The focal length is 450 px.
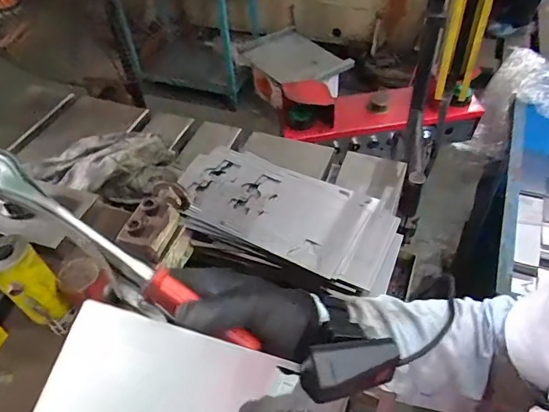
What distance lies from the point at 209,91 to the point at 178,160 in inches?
73.52

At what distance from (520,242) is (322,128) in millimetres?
728

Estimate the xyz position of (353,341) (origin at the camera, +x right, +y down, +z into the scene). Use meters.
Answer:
(0.057, 0.097, 0.321)

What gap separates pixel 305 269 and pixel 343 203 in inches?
4.77

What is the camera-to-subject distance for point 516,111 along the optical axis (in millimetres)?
1443

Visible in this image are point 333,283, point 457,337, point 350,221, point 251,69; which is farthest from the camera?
point 251,69

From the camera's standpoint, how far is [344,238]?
594mm

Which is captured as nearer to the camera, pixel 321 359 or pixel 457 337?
pixel 321 359

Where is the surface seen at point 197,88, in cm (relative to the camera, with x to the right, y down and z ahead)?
(-43.3, -66.1, 257.1)

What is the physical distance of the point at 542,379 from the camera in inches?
12.30

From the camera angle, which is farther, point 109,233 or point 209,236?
point 209,236

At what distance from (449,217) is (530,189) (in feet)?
1.76

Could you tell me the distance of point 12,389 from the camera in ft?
1.42

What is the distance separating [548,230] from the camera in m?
1.39

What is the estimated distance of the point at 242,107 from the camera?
245.7 centimetres

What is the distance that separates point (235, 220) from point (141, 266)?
0.32 m

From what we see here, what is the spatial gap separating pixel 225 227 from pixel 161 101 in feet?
7.03

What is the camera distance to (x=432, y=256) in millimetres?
1844

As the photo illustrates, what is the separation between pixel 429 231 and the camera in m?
1.97

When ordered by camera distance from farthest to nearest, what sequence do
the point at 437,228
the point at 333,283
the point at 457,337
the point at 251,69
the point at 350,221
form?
the point at 251,69
the point at 437,228
the point at 350,221
the point at 333,283
the point at 457,337

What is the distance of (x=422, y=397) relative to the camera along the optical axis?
1.243 feet

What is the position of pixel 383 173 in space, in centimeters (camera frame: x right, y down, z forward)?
(18.3, -5.5, 75.1)

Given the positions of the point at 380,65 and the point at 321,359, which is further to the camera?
the point at 380,65
